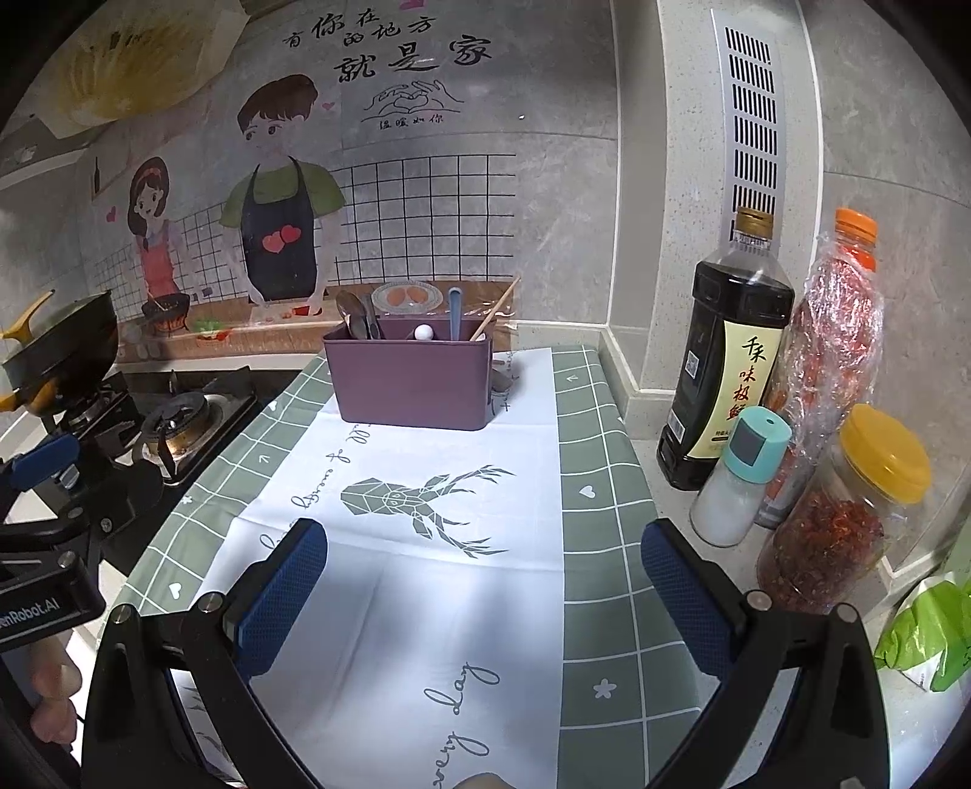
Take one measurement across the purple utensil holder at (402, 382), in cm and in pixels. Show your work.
Real size ≈ 13.4 cm
Edges: (406, 426), (408, 316)
Size in the image = √((408 − 406)² + (426 − 316)²) = 110 px
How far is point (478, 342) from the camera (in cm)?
36.6
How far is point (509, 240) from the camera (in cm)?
49.9
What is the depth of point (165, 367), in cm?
63.4
